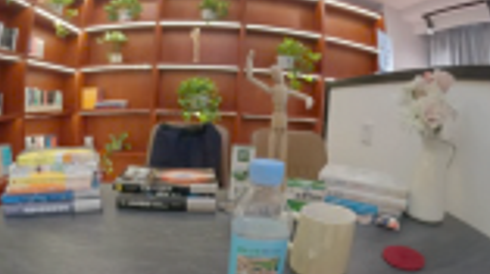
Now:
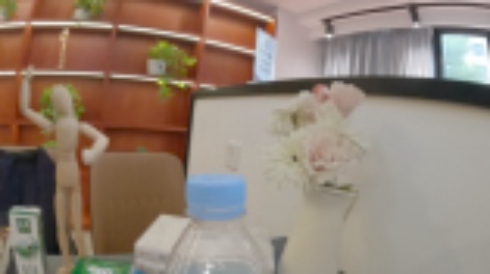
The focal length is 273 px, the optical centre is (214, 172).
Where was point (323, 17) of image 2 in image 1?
[422, 13]
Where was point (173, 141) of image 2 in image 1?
[305, 128]
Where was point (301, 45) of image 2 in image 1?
[408, 39]
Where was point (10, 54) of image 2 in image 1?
[142, 50]
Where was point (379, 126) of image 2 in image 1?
[466, 101]
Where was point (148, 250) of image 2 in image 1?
[327, 178]
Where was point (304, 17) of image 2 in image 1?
[406, 13]
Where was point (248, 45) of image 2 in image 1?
[365, 41]
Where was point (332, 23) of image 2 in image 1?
[431, 19]
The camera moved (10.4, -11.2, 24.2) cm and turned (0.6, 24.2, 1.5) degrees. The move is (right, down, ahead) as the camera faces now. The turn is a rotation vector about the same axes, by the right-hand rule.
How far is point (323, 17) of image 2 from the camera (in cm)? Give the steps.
Match in image 1: (422, 13)
Lens distortion: too large to triangulate
Depth by eye ≈ 236.1 cm
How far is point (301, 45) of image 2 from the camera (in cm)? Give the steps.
Match in image 1: (408, 39)
Lens distortion: too large to triangulate
Depth by eye ≈ 266.2 cm
